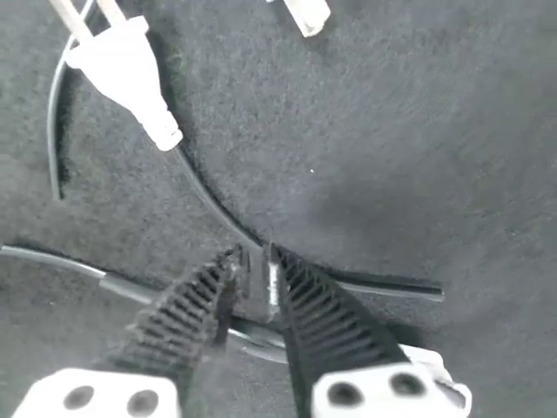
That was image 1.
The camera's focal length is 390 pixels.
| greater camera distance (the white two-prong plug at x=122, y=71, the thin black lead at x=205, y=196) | thin black lead |
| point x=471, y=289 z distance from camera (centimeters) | 16.5 |
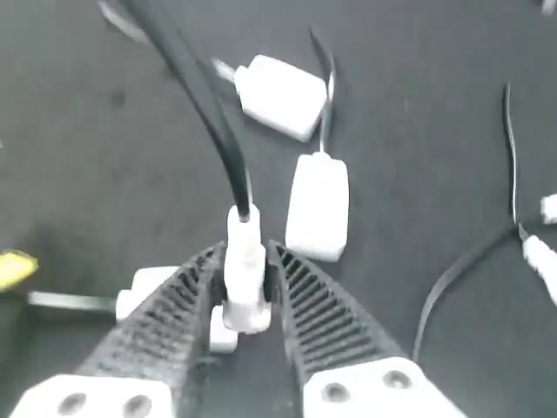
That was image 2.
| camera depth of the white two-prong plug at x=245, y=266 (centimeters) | 11.8 |
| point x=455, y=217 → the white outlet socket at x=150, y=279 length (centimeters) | 17.4 |
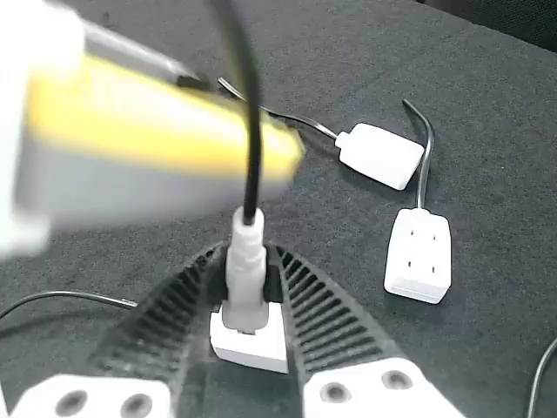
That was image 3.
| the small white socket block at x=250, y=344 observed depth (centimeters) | 18.3 |
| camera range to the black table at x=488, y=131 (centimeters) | 30.2 |
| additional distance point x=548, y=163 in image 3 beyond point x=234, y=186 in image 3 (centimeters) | 17.2 |
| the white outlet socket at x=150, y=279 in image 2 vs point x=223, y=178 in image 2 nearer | white outlet socket at x=150, y=279 in image 2 |
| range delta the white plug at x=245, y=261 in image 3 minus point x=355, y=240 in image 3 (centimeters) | -12.8 |
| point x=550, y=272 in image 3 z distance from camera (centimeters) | 22.2 |
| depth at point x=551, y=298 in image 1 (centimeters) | 16.5 |
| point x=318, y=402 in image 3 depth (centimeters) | 7.3 |
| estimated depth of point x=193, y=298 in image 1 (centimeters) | 10.3 |
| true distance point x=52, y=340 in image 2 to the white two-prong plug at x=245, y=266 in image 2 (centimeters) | 13.0 |
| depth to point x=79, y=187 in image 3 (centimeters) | 9.1 |
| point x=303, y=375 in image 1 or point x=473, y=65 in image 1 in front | point x=303, y=375 in image 1 |
